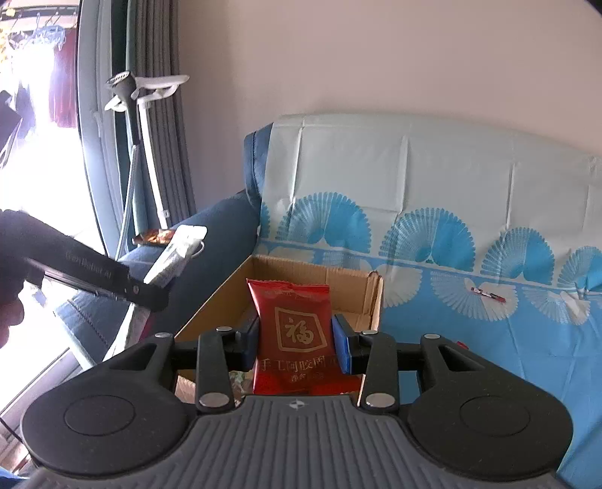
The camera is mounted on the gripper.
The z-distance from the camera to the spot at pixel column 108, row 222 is 109 centimeters.
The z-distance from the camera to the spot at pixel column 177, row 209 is 115 centimeters.
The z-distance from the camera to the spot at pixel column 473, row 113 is 67 centimeters.
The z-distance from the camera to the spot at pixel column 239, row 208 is 84 centimeters.
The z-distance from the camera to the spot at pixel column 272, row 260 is 61 centimeters.
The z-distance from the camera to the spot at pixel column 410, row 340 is 54 centimeters.
